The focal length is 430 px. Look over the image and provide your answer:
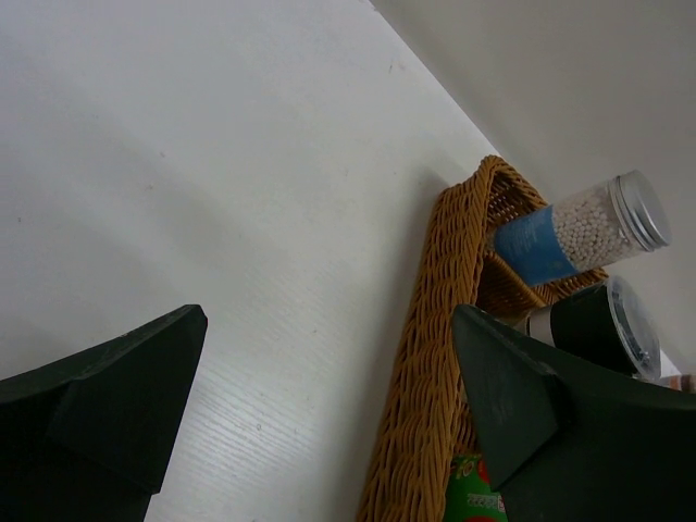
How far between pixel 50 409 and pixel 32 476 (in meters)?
0.010

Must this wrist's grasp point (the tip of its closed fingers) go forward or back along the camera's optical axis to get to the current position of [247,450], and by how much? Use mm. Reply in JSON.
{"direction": "forward", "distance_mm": 73}

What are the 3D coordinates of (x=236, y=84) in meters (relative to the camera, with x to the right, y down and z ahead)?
(-0.074, -0.130, 0.300)

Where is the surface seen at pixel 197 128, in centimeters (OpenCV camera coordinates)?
(-9.0, -8.8, 26.7)

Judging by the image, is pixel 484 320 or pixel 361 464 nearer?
pixel 484 320

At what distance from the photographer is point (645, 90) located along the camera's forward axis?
464 millimetres

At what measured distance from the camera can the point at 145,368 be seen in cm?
10.6

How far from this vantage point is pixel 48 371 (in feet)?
0.284

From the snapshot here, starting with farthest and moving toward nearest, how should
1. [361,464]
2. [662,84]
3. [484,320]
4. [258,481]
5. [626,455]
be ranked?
[662,84], [361,464], [258,481], [484,320], [626,455]

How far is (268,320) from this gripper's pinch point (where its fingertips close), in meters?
0.114

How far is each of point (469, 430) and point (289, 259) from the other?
7.55 inches

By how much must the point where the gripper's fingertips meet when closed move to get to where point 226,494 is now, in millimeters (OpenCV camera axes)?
(-51, 96, 59)

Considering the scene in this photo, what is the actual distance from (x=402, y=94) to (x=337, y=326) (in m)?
0.276

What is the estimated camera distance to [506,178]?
15.53 inches

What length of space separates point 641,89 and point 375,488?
19.72 inches

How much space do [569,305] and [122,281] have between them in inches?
9.95

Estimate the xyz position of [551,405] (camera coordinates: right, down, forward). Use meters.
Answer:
(0.040, 0.026, 0.079)

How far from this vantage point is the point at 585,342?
0.787 feet

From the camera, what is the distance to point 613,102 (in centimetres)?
48.3

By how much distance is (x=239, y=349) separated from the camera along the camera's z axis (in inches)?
9.35

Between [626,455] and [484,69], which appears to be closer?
[626,455]

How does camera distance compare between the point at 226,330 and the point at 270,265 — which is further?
the point at 270,265

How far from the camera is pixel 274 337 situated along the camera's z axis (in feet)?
0.835

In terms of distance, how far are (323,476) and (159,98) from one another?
24.7 cm

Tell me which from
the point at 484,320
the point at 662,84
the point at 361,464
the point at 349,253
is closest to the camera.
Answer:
the point at 484,320

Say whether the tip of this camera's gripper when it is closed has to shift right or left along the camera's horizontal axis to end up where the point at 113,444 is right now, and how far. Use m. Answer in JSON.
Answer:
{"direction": "left", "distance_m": 0.045}

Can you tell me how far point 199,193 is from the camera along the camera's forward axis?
0.253m
